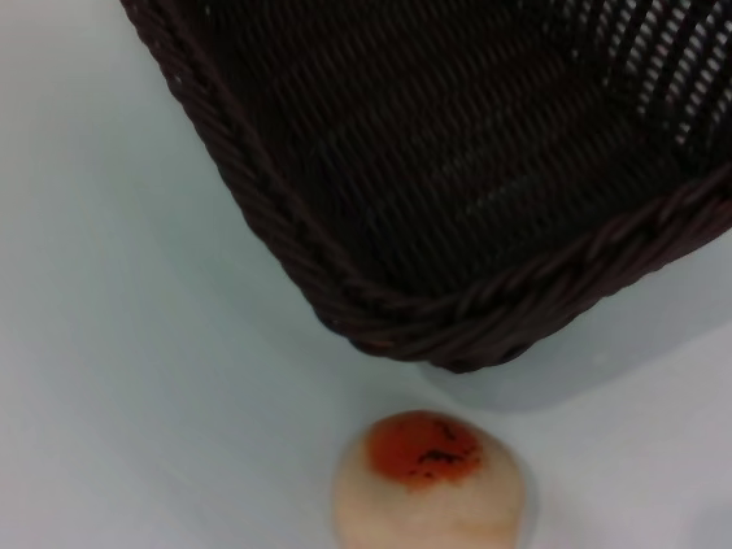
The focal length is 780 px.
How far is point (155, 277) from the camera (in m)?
0.329
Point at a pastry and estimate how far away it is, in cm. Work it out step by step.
Location: (431, 488)
Opposite edges: (335, 480), (524, 480)
Span in the image = 524 - 335 = 189 px
Actual span ≈ 6.0 cm
Depth = focal length × actual span / span in the image = 780 × 6.0 / 189 = 24.8 cm
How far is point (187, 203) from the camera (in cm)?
34.9
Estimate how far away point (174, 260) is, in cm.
33.3
